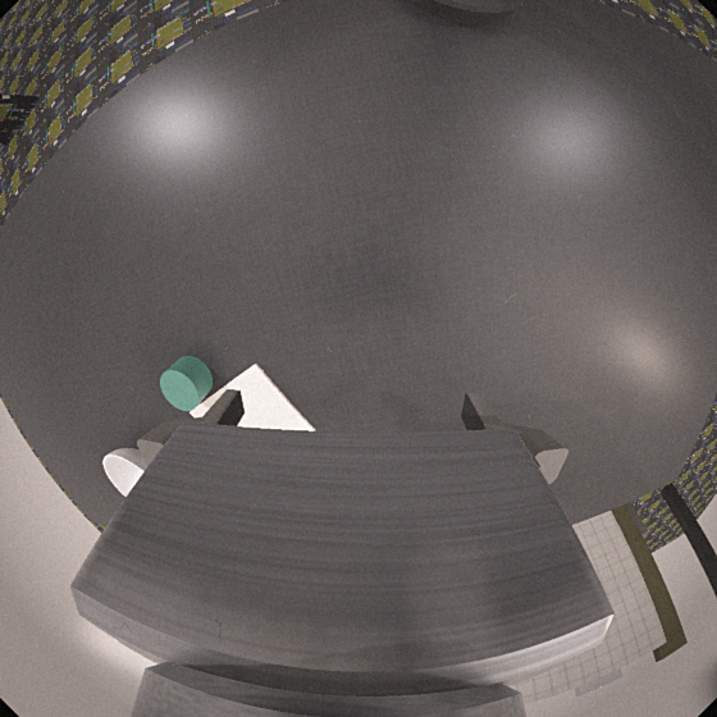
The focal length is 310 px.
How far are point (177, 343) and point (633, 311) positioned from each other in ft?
1.239

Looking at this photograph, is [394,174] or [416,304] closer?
[394,174]

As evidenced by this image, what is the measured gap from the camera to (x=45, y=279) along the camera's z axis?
199 mm

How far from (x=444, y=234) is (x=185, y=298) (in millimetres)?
189

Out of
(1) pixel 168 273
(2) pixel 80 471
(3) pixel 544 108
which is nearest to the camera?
(3) pixel 544 108

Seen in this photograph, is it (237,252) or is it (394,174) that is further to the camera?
(237,252)

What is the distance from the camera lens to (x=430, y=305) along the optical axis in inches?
7.67

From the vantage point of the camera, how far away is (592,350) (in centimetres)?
19.8

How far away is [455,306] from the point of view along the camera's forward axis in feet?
0.636

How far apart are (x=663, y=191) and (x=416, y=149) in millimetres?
210

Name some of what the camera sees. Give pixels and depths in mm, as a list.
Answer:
- cylinder (186, 383): 208 mm

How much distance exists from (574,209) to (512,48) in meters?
0.120

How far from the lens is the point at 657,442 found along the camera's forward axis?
0.240 m

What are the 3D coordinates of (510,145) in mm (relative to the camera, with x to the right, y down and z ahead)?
(94, -132, 142)

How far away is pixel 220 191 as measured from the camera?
0.549ft

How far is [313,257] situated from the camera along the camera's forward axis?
0.186 metres

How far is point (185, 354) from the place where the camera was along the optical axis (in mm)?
226

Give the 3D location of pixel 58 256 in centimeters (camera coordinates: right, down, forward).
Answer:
(-29.8, -10.1, 18.8)
